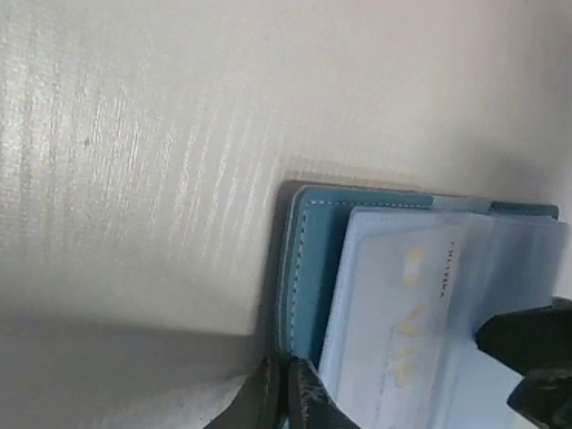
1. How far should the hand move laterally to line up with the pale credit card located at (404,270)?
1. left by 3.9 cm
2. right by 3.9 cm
2
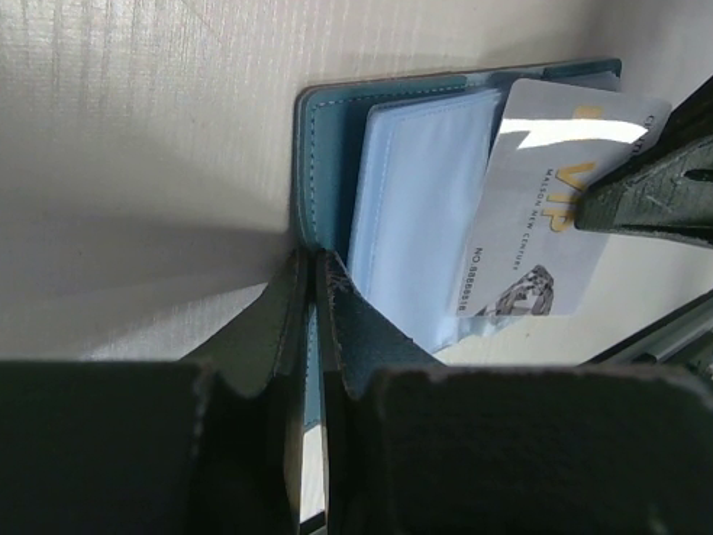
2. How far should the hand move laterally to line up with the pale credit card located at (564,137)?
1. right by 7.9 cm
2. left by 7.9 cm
1
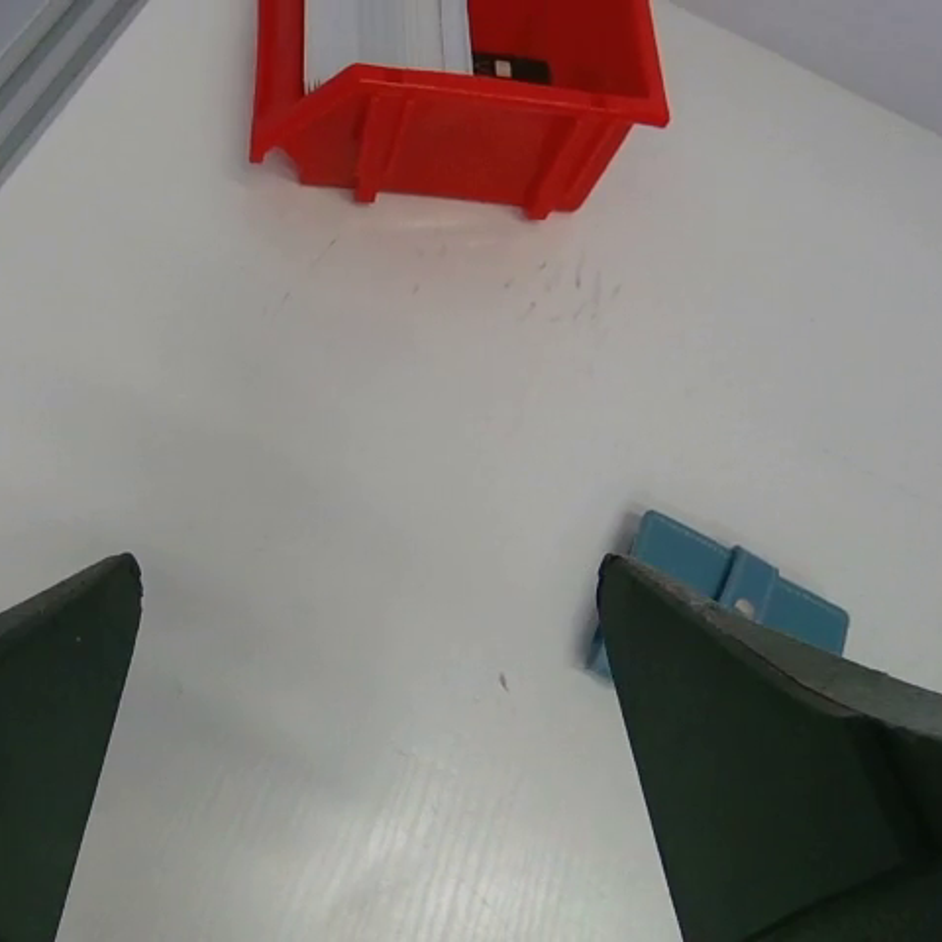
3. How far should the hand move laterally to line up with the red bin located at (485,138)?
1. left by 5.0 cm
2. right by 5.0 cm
2
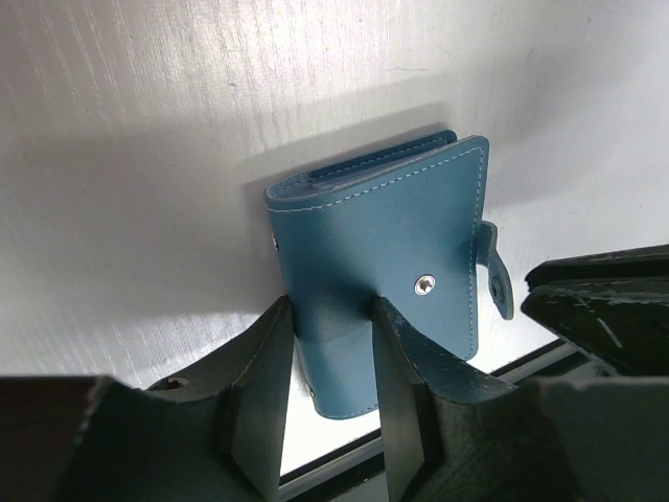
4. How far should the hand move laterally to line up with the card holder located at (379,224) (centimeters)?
right by 1.8 cm
